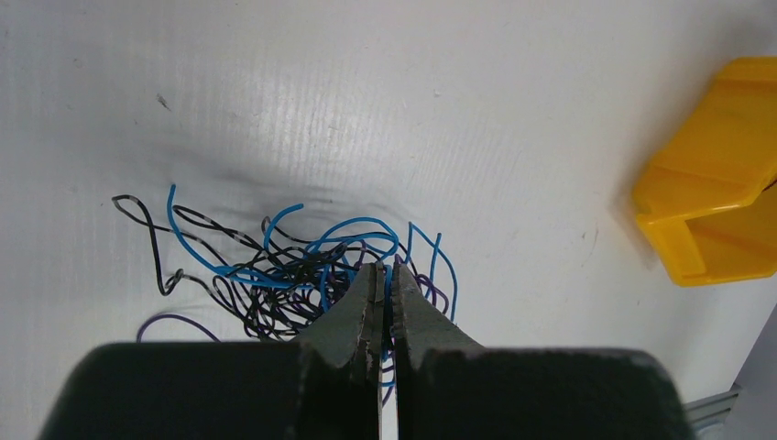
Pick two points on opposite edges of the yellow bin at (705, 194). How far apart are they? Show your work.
Actual size ≈ 15.8 cm
Opposite edges: (704, 98), (704, 284)
Size in the image = 284 - 98 = 186 px
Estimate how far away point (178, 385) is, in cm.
3.1
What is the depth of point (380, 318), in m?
0.10
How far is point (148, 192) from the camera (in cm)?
16.6
